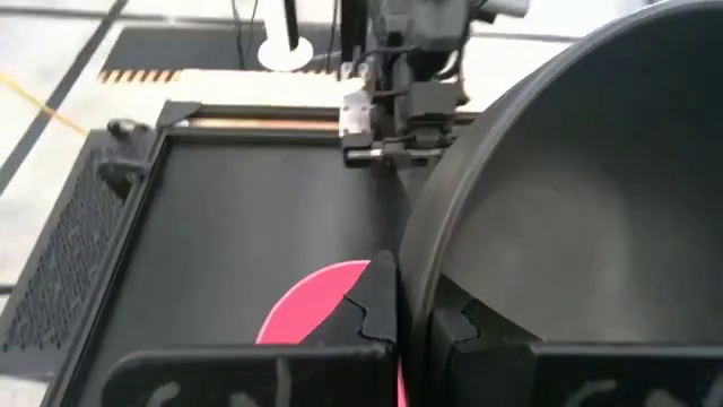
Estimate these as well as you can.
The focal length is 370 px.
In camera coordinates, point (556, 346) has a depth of 3.5 cm.
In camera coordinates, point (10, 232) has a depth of 139.7 cm.
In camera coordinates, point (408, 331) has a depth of 7.7 cm.
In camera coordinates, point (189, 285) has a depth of 46.5 cm.
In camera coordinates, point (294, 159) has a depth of 58.4 cm.
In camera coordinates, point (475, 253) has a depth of 12.6 cm.
